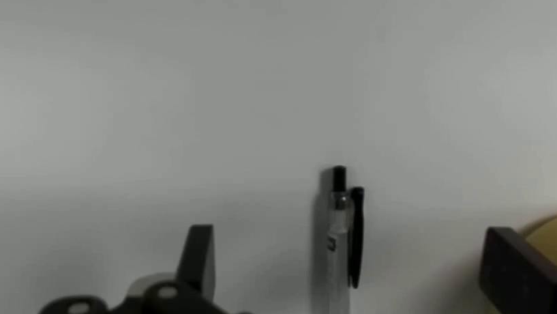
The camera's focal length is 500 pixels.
(1) So how far away from us is the surface at [396, 238] in this picture, in millimeters?
Solution: 223
(2) Range to the surface at [163, 147], in millimeters?
Solution: 203
(3) Guess how far the surface at [121, 243] is from the lens. In millimeters, please.
Solution: 211
(4) How far from the surface at [396, 238] is the surface at [121, 243], in millimeters?
Solution: 121
(5) Give me the depth of the surface at [479, 173]. In millimeters, please.
Solution: 219
(6) Checking: how far is the surface at [442, 50] from my camera right now, in millimeters?
Solution: 204
